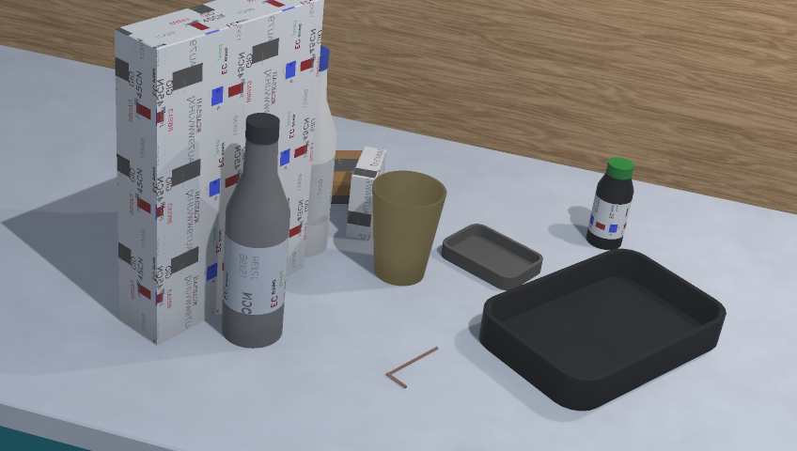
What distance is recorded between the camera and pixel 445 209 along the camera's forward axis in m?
1.417

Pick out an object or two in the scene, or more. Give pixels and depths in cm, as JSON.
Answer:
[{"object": "tray", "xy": [492, 256], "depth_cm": 133.1}]

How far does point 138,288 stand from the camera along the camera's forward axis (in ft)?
3.679

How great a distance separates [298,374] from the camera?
112.0 cm

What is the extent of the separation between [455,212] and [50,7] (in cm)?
87.0

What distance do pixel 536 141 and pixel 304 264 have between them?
0.631m

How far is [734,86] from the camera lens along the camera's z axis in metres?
1.685

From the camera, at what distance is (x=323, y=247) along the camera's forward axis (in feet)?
4.289

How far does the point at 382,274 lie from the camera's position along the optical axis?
4.155 ft

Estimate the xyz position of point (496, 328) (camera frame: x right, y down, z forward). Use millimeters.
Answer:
(96, 101, 1165)

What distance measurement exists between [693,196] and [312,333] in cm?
58.8

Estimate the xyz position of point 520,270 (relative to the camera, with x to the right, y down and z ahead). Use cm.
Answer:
(13.5, 4.9, 131.4)

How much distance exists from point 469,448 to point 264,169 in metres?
0.309

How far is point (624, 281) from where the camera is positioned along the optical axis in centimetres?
131.7

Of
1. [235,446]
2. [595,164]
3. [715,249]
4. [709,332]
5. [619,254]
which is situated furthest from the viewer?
[595,164]

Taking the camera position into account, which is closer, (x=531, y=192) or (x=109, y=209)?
(x=109, y=209)

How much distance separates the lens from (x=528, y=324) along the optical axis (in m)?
1.225

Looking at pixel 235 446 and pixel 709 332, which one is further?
pixel 709 332
